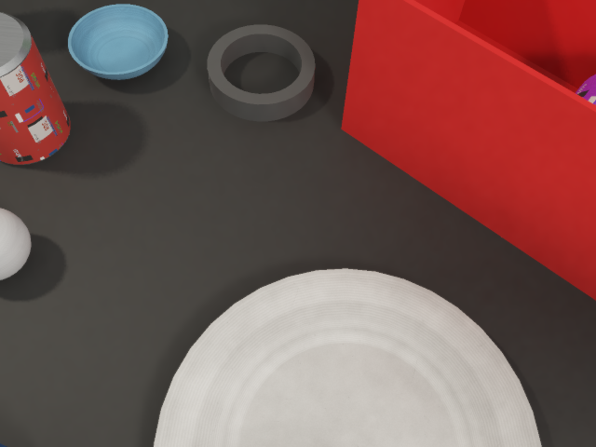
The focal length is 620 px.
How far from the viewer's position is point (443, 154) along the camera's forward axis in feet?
1.64

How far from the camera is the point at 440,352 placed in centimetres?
46.2

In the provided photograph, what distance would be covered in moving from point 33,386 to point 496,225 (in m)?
0.38

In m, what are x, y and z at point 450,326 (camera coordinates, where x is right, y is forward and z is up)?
(0.116, 0.469, -0.079)

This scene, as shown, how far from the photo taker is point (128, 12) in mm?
615

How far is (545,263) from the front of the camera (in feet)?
1.67

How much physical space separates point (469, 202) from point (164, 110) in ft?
0.95

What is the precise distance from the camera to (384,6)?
1.425ft

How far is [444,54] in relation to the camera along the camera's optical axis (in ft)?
1.40

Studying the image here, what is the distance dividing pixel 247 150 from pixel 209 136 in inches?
1.51

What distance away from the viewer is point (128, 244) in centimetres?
51.2

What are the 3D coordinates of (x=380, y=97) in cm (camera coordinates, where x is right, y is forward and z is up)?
(6.8, 50.6, 10.4)

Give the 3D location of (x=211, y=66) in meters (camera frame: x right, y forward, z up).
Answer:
(-0.080, 0.579, 0.146)

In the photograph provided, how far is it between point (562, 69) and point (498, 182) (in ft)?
0.66

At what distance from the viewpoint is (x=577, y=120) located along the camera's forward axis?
388 mm

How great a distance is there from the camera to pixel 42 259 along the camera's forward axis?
0.50 meters
